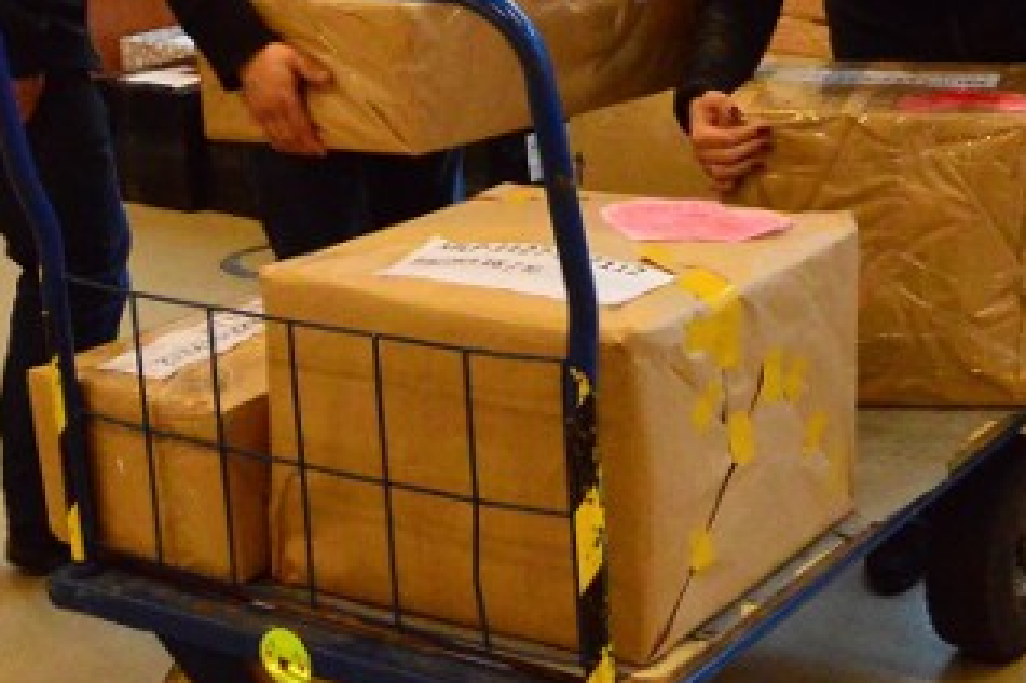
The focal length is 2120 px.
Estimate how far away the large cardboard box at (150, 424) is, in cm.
190.3
